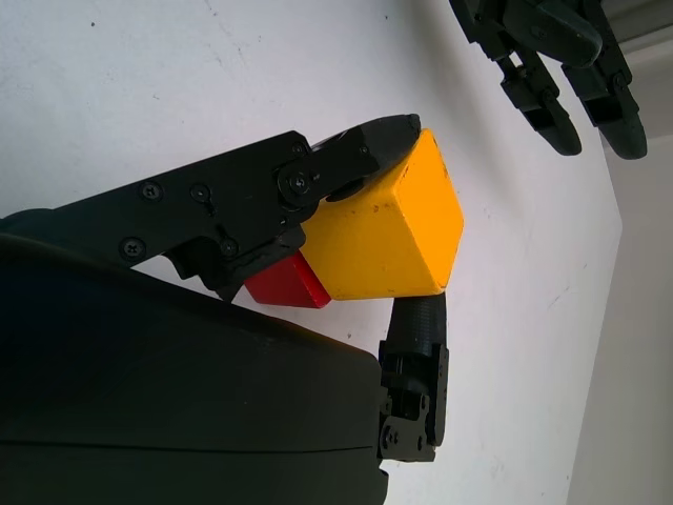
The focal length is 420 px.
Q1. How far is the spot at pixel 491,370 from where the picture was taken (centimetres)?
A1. The spot at pixel 491,370 sits about 40.7 cm away.

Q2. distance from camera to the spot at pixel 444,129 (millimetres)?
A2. Somewhere near 350 mm.

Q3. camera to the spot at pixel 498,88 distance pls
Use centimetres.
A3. Roughly 42.9 cm.

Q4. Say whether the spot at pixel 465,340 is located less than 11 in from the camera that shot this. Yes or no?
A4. No

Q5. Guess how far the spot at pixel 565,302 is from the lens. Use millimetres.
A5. That's 571 mm.

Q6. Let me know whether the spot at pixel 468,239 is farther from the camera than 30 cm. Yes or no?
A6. Yes

